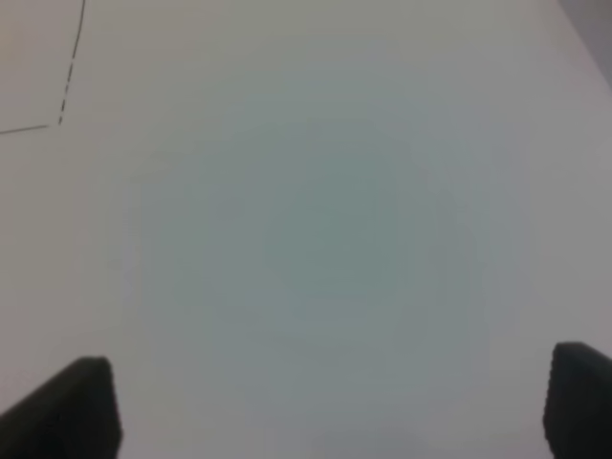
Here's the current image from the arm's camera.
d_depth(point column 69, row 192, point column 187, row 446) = 0.126 m.
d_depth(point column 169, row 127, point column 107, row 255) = 0.076 m.
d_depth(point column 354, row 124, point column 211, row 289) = 0.086 m.
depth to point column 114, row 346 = 0.390 m.
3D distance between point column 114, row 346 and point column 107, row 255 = 0.076 m.
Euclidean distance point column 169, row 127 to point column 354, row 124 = 0.161 m.
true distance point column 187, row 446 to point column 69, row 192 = 0.236 m.
